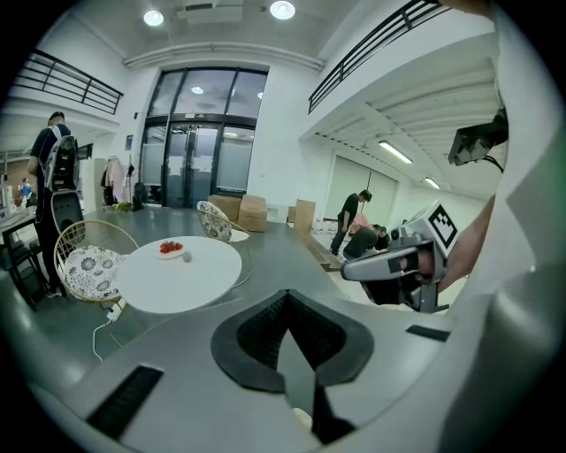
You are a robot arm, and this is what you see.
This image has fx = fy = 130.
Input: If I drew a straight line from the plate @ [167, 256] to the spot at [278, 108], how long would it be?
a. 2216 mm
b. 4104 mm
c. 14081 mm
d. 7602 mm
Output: b.
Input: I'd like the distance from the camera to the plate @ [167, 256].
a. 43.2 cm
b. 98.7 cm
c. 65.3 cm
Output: a.
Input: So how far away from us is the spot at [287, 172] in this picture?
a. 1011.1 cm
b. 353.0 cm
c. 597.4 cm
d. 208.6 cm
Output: b.
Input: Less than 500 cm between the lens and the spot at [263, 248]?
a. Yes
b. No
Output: a.
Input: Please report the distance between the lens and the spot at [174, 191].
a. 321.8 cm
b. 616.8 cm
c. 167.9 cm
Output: a.
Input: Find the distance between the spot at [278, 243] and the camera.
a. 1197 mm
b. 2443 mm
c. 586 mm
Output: b.
